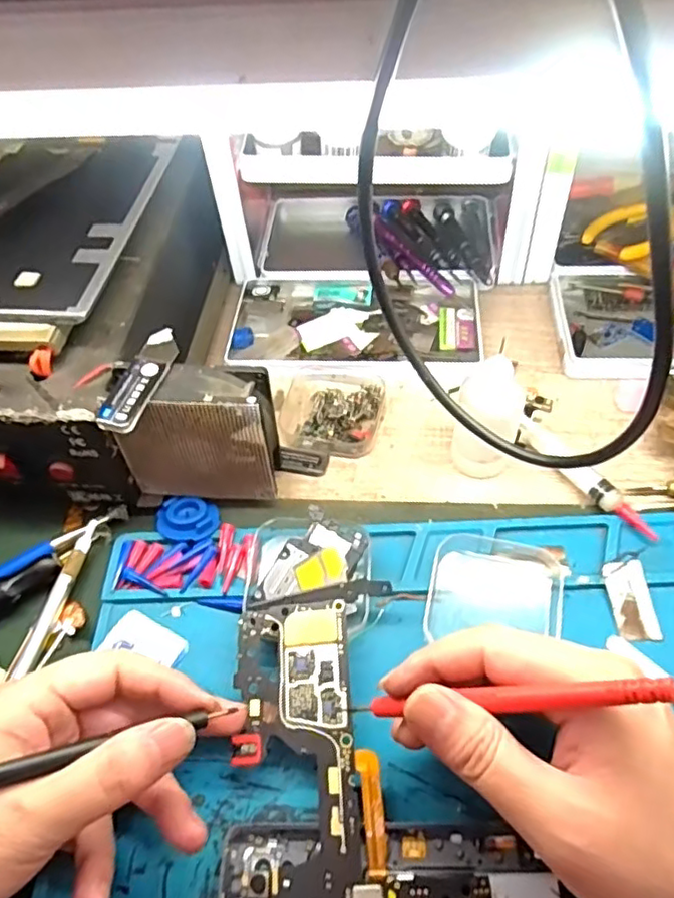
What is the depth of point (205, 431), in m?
0.323
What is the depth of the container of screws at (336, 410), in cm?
39.6
